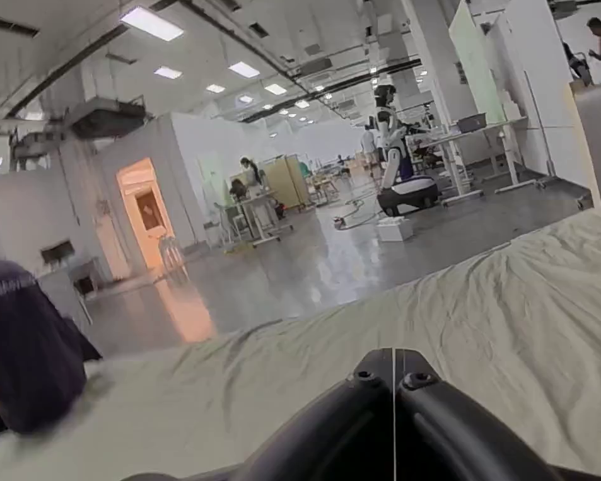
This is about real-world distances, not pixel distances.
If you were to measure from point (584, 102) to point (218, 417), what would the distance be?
3.771 feet

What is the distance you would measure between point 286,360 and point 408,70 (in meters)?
5.547

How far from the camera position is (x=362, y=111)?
19.804ft

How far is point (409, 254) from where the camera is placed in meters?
2.547

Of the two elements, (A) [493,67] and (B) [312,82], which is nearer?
(A) [493,67]

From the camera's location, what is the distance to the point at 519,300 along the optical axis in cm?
51.9

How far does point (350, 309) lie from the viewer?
3.025 ft

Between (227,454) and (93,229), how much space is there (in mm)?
7176

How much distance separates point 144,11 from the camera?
10.131ft

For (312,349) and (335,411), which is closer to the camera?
(335,411)

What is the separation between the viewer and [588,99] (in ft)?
2.021

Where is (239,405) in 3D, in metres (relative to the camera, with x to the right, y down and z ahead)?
(-0.151, 0.363, 0.756)

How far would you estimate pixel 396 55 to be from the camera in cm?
525.1

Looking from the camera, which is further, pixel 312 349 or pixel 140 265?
pixel 140 265

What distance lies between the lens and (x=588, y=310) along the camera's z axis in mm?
384

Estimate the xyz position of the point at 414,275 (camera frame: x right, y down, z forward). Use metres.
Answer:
(0.701, 0.229, 2.149)

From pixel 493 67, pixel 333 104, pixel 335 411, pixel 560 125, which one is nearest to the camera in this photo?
pixel 335 411

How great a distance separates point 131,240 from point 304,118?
13.564ft

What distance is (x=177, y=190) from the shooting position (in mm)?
6457

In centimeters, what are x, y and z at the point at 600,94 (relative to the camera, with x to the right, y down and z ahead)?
(66.9, -32.8, 56.2)

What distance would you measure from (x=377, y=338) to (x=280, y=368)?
0.262 meters

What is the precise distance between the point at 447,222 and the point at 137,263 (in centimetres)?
614.8

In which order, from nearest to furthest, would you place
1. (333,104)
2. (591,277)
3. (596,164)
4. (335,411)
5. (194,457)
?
(335,411) < (591,277) < (194,457) < (596,164) < (333,104)
